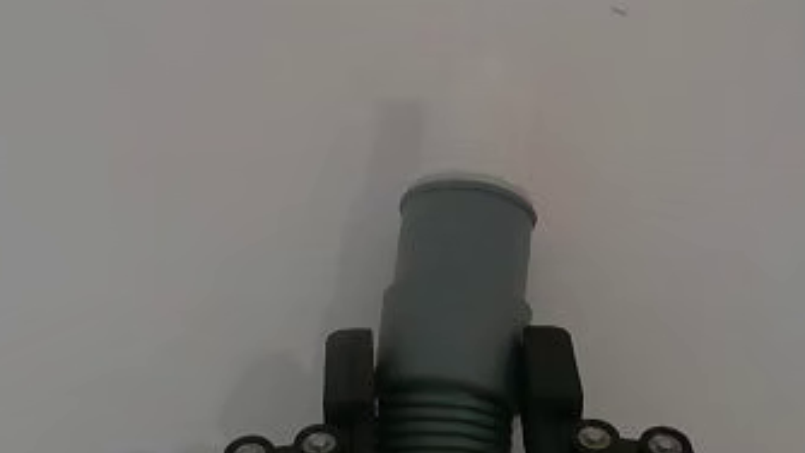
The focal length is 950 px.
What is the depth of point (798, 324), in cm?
18.9
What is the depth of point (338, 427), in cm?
15.2
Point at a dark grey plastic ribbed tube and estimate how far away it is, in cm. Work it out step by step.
Location: (456, 312)
Endpoints: (379, 364), (511, 375)
Apparent size = sqrt((511 - 379)^2 + (375 - 364)^2) = 132 px
Actual size ≈ 2.3 cm
Distance from the camera = focal length * actual size / apparent size = 950 * 2.3 / 132 = 16.6 cm
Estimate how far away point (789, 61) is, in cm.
21.6
